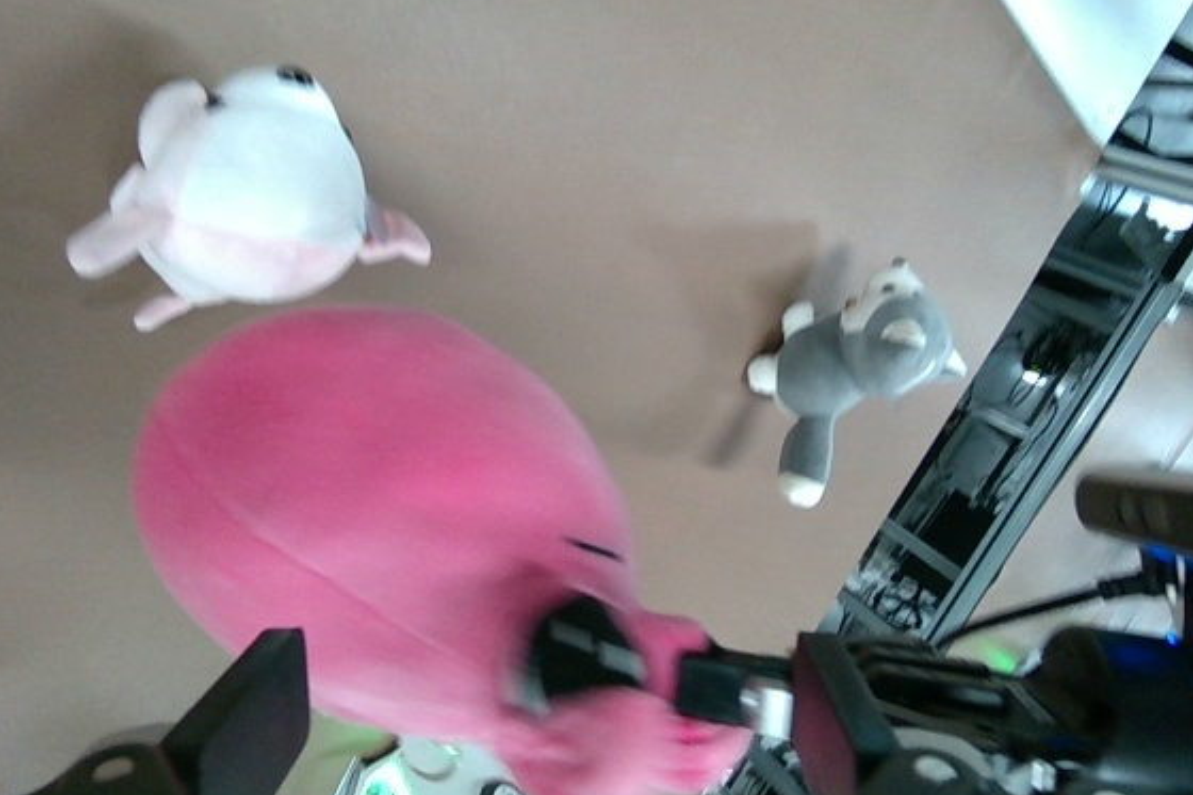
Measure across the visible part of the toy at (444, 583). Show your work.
Actual size ≈ 13.8 cm
Edges: (354, 721), (563, 405)
Size in pixels = √((563 - 354)² + (721 - 405)²) = 379 px
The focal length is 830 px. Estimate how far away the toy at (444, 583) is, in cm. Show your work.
Distance = focal length · actual size / size in pixels = 830 · 13.8 / 379 = 30.2 cm
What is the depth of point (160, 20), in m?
0.447
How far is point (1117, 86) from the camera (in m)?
1.107
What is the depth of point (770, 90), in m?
0.737
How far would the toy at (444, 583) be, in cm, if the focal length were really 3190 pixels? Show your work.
Distance = focal length · actual size / size in pixels = 3190 · 13.8 / 379 = 116.2 cm
